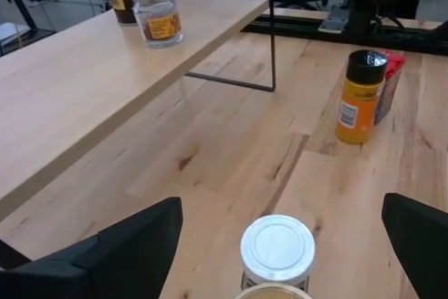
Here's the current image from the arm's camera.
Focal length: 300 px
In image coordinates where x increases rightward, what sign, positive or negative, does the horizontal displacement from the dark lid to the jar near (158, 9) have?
Negative
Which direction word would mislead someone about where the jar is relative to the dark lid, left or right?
Right
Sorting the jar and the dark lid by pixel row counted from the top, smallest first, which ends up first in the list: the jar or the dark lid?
The jar
